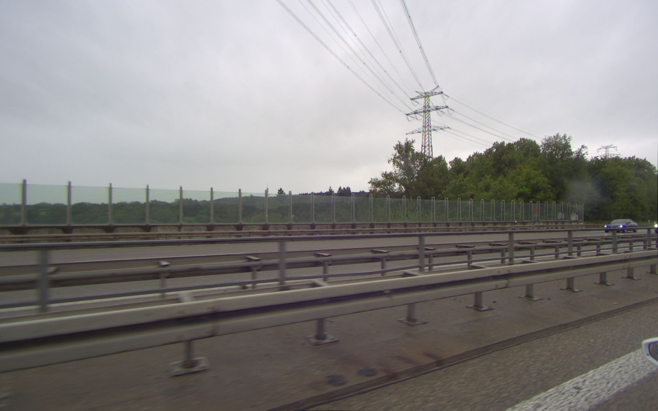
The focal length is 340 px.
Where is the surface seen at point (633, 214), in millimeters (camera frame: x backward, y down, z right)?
(-75805, 1374, 67784)

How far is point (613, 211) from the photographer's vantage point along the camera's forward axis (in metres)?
66.7

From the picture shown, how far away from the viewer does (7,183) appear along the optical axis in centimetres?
1829

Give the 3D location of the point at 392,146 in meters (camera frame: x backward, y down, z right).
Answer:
(-65.95, -11.59, 11.86)

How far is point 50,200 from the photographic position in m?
19.3

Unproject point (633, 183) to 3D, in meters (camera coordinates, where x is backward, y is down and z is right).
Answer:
(-76.49, -5.30, 68.45)

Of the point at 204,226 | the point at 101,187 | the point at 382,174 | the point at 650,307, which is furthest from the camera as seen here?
the point at 382,174

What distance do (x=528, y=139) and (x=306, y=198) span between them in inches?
2639

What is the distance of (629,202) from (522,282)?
91.2 m

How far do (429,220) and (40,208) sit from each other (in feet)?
100

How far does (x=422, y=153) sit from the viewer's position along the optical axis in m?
61.4

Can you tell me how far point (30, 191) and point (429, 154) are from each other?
5477cm

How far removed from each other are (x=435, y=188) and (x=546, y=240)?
5557cm

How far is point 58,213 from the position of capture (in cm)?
1948

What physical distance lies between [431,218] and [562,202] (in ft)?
87.4

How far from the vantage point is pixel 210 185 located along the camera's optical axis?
23.8 metres

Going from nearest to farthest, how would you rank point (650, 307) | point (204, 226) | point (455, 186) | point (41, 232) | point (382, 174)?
point (650, 307) → point (41, 232) → point (204, 226) → point (455, 186) → point (382, 174)

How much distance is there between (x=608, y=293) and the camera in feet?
19.6

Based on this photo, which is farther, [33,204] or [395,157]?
[395,157]

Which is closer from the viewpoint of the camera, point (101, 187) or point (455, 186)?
point (101, 187)

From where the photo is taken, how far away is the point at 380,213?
36977 mm

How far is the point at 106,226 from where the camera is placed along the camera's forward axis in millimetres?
20498
